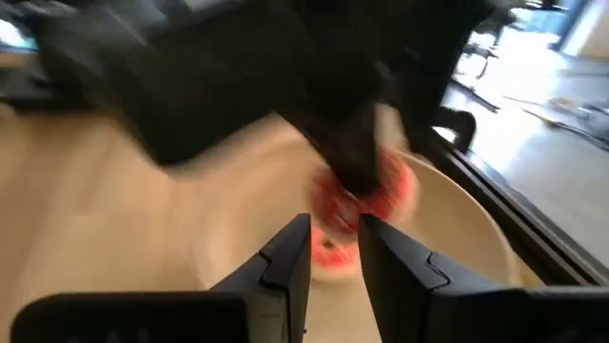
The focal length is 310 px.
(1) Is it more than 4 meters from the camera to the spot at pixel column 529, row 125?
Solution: No
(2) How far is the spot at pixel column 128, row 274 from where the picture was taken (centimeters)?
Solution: 19.0 centimeters
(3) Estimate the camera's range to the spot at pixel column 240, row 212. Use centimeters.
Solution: 21.0 centimeters
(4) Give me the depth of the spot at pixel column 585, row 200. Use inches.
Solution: 66.5 inches
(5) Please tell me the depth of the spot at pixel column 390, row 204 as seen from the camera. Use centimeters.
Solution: 12.9 centimeters
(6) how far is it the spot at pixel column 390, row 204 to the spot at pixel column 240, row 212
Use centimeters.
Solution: 11.5 centimeters
